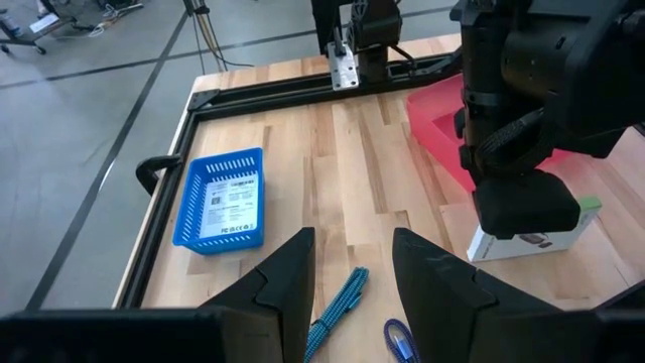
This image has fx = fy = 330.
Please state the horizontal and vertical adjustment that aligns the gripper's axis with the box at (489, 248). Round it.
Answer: It's 18 cm to the right and 14 cm down.
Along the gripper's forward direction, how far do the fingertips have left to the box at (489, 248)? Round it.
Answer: 23 cm ahead.
